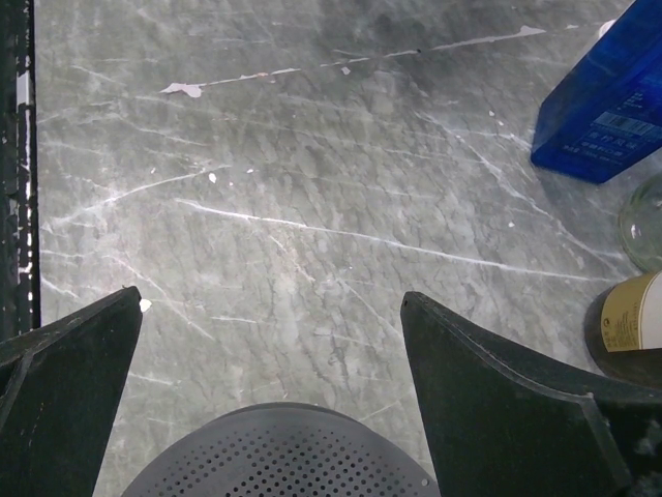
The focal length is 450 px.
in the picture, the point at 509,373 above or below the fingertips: Below
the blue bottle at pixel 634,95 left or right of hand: Right
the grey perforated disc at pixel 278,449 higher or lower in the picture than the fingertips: Lower
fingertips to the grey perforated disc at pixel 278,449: 114 millimeters
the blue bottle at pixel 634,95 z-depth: 253 millimeters
